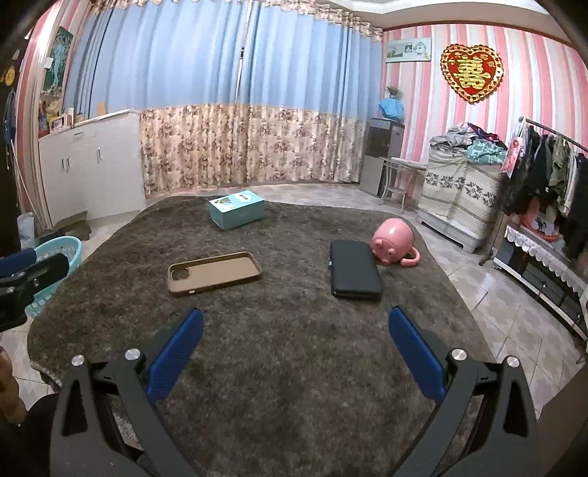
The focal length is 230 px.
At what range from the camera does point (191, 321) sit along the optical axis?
92 mm

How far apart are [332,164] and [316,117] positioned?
26.36 inches

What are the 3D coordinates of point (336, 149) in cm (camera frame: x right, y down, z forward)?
(55.5, -119.6, 276.3)

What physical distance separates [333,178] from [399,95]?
1549 millimetres

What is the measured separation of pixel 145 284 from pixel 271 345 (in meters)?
0.22

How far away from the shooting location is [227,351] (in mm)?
225

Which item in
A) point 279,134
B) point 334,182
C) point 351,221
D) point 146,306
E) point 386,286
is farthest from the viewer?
point 334,182

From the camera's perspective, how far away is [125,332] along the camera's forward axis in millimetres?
214

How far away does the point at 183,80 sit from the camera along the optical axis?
1628 mm

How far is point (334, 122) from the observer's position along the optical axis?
2.55 metres

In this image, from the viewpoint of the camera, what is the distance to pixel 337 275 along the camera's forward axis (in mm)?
351

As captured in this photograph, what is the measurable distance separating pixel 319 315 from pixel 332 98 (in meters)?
2.84

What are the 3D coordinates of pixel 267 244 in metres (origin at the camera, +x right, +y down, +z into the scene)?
(-0.053, 0.006, 0.442)

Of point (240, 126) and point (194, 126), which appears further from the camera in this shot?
point (240, 126)

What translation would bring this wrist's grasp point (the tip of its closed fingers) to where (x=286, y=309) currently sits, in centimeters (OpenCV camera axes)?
(-1.1, 5.4, 16.5)

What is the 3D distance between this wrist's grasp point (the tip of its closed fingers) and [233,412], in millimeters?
138

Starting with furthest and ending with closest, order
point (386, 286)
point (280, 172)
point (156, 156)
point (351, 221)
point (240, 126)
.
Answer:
point (280, 172)
point (240, 126)
point (156, 156)
point (351, 221)
point (386, 286)

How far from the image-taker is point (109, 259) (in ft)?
1.08

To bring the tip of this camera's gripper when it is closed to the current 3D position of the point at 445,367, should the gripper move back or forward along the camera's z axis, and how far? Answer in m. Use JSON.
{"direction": "back", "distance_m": 0.072}

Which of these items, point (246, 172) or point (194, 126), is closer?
point (194, 126)

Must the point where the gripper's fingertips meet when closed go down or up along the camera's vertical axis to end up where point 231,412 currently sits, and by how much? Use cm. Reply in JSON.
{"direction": "down", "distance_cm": 12.2}

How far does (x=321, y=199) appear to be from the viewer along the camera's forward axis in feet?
7.86

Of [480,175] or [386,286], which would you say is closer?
[386,286]

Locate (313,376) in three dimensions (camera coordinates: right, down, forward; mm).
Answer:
(20, 141, 206)

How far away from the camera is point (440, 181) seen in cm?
173.4

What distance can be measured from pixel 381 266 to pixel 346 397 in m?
0.26

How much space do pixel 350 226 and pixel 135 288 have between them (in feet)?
1.53
